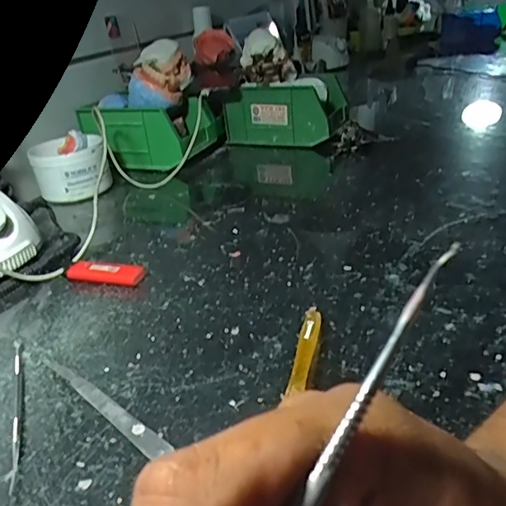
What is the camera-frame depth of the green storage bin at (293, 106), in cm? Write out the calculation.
Edge pixels: (224, 122), (348, 106)
Actual size across the view: about 19.7 cm
Size in the image = sqrt((348 - 224)^2 + (122 - 106)^2) = 125 px
Focal length: about 510 px
Depth = focal length * actual size / size in the image = 510 * 19.7 / 125 = 80.4 cm
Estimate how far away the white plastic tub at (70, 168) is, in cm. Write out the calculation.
Edge pixels: (36, 180), (108, 162)
Actual size across the view: about 9.6 cm
Size in the image = sqrt((108 - 36)^2 + (180 - 162)^2) = 74 px
Depth = focal length * actual size / size in the image = 510 * 9.6 / 74 = 66.2 cm
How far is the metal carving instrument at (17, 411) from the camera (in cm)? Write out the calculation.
Edge pixels: (20, 344), (13, 493)
Actual size across the view: about 9.2 cm
Size in the image = sqrt((20 - 13)^2 + (493 - 344)^2) = 149 px
Depth = focal length * actual size / size in the image = 510 * 9.2 / 149 = 31.5 cm
